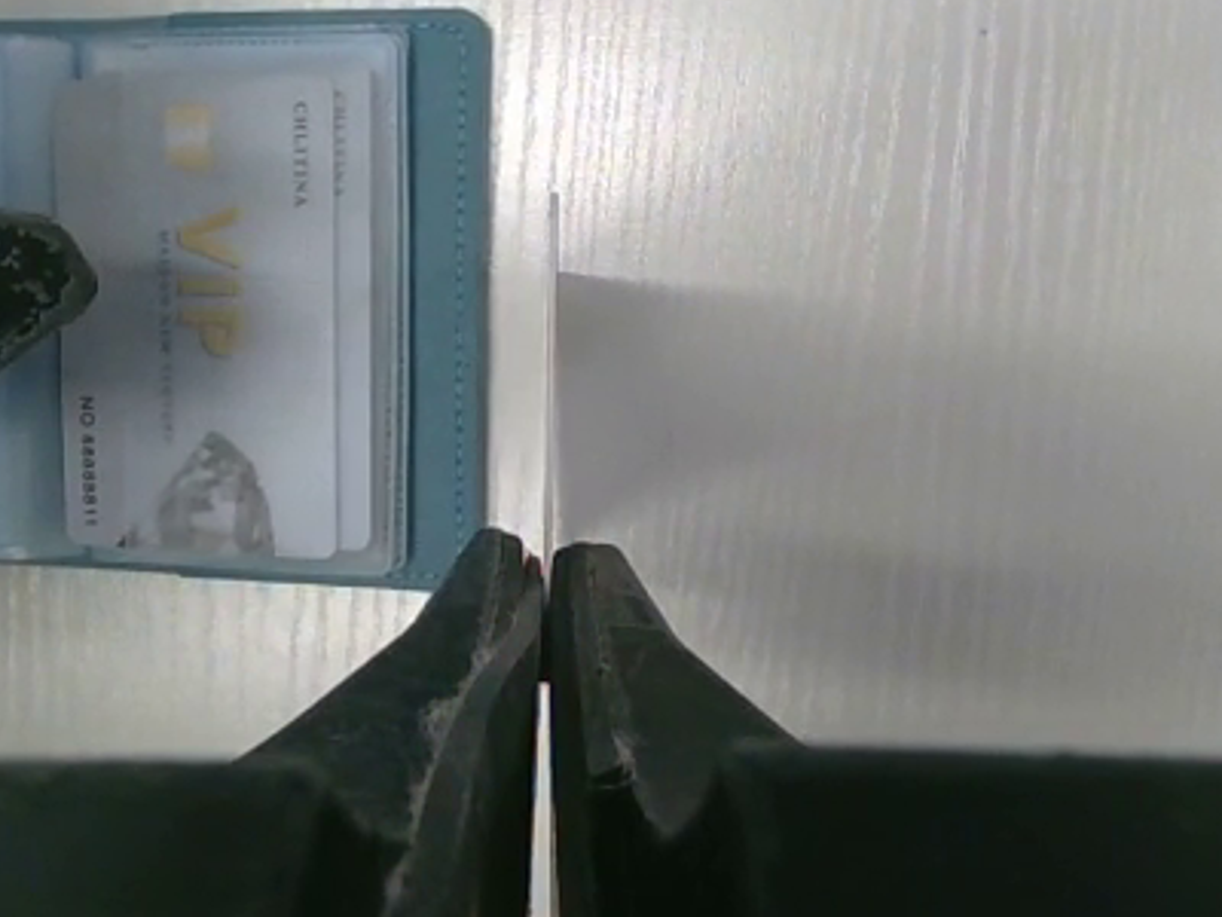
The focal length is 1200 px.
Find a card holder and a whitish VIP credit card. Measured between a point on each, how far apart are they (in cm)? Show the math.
Card holder: pixel (258, 411), depth ≈ 21.2 cm
Whitish VIP credit card: pixel (197, 175), depth ≈ 21.0 cm
Difference across the image ≈ 4.3 cm
Depth difference = 21.2 − 21.0 = 0.2 cm
Straight-line distance = √(difference across the image² + depth difference²) = √(4.3² + 0.2²) = 4.3 cm
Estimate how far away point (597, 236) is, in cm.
21.3
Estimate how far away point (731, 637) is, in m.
0.220
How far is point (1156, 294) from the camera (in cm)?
20.6
